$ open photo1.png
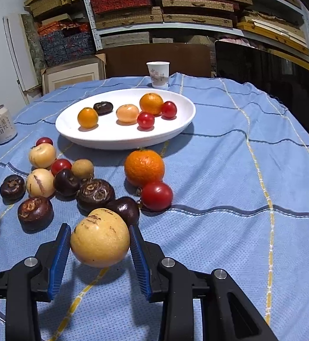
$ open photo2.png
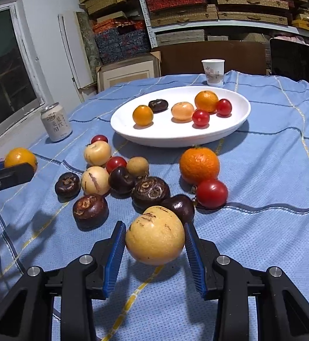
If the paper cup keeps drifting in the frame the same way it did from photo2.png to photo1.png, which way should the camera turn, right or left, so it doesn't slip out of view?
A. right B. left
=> B
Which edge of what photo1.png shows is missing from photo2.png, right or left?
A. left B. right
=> B
